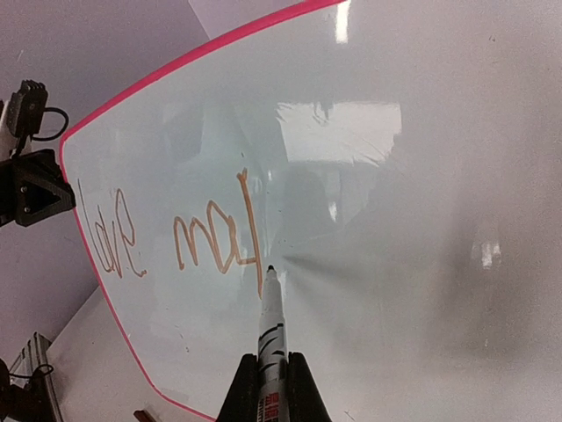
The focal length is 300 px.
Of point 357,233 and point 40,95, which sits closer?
point 357,233

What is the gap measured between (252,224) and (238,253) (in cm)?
2.2

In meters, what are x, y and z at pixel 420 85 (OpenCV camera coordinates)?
(0.057, -0.049, 0.102)

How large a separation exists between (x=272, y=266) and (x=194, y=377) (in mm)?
161

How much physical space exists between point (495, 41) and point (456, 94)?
0.029 meters

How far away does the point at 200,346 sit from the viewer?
0.212m

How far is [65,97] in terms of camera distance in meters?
0.445

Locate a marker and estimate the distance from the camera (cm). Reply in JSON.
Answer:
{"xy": [270, 316], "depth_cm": 10.8}

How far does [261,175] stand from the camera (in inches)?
5.73

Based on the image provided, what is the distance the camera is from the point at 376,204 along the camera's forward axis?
0.403ft

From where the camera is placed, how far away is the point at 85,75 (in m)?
0.461

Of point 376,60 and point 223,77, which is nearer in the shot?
point 376,60

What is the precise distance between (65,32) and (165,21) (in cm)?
22.0

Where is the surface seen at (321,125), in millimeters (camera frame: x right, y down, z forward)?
(20, -37, 125)

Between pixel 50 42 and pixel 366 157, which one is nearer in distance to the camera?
pixel 366 157

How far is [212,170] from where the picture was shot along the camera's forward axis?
0.157 meters

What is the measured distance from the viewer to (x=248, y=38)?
0.124m

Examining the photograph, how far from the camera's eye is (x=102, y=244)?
0.234m
